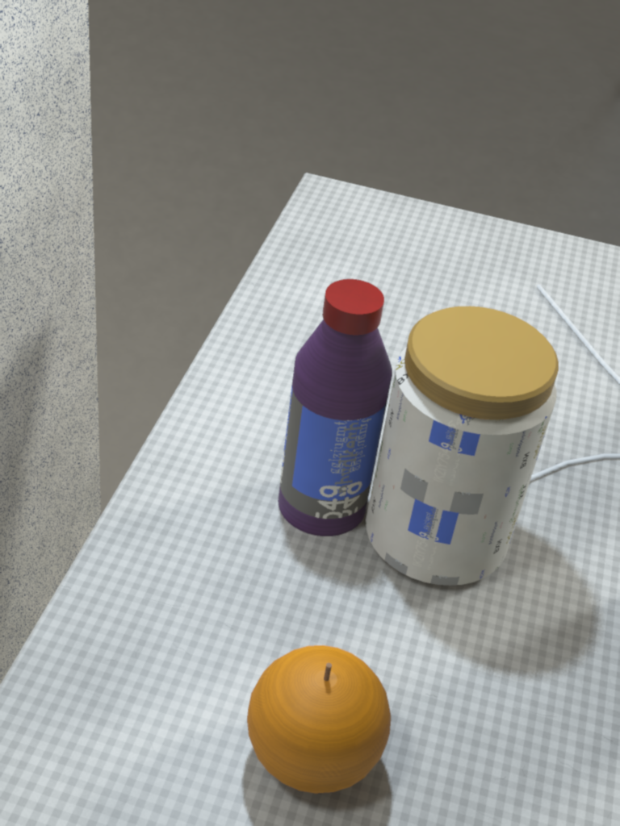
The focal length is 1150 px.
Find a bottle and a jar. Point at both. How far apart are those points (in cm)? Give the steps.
Bottle: pixel (336, 414), depth ≈ 59.3 cm
Jar: pixel (460, 443), depth ≈ 56.0 cm
Offset across the image ≈ 6.2 cm
Depth offset = 59.3 − 56.0 = 3.3 cm
Distance = √(offset across the image² + depth offset²) = √(6.2² + 3.3²) = 7.0 cm
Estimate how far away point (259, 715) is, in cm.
51.0
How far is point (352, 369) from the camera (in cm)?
58.1
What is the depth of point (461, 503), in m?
0.586
